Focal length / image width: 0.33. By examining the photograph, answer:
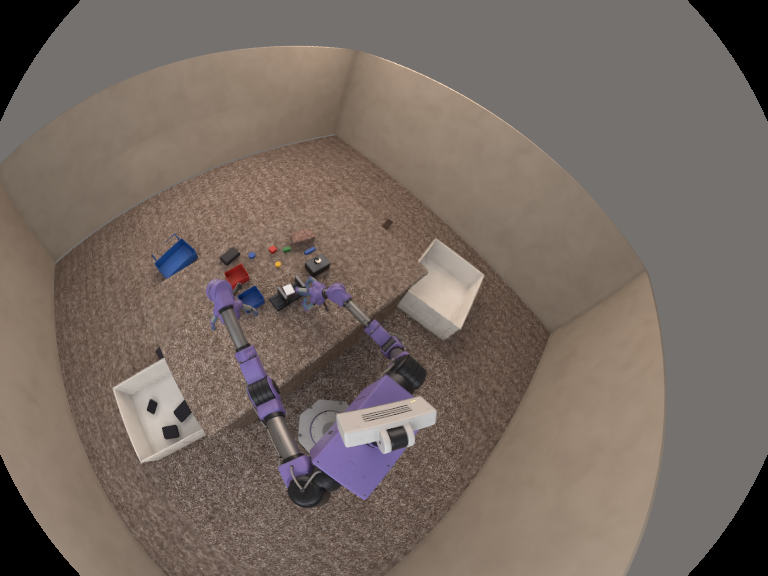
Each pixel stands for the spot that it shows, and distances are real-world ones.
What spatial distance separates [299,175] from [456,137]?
86.05 inches

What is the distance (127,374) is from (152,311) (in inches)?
43.96

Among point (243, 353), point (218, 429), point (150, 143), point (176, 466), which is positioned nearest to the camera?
point (243, 353)

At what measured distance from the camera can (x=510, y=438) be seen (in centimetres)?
195.6

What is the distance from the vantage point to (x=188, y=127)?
2.041 m

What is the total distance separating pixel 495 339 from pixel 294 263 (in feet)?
7.710

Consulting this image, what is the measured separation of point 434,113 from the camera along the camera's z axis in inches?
106.30

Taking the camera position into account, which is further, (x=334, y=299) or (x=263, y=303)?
(x=263, y=303)

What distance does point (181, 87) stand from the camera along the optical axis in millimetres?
1546

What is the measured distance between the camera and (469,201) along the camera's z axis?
310.0 cm

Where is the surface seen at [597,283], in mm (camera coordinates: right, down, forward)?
(2591, -55, 2291)

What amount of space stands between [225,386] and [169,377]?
1.107m

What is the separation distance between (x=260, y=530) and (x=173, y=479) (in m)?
0.801

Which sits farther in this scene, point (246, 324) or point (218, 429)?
point (246, 324)

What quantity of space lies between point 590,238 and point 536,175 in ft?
3.123

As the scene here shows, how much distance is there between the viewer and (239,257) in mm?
1446

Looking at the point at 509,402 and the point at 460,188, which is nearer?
the point at 509,402

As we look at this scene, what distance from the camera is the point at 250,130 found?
2825 mm

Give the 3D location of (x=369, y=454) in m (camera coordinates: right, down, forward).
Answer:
(-0.040, 0.455, 0.585)

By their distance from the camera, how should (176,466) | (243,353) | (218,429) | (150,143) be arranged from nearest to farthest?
(243,353) → (218,429) → (176,466) → (150,143)

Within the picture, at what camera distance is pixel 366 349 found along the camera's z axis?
7.294ft

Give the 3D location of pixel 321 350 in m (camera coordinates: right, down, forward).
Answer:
(-0.343, 0.343, 1.326)

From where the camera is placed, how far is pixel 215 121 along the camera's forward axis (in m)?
2.286
